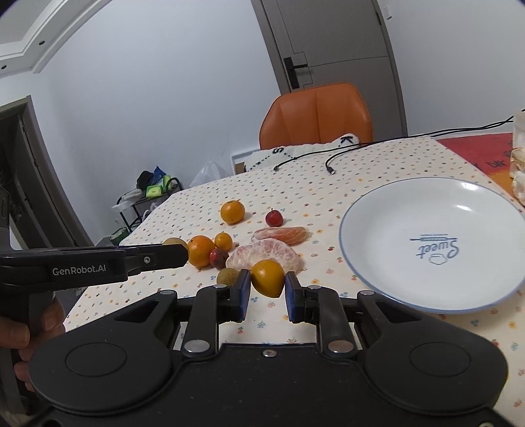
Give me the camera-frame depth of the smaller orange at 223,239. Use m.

0.324 meters

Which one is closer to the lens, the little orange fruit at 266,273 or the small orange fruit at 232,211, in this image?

the little orange fruit

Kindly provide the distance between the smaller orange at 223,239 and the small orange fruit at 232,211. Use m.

0.070 meters

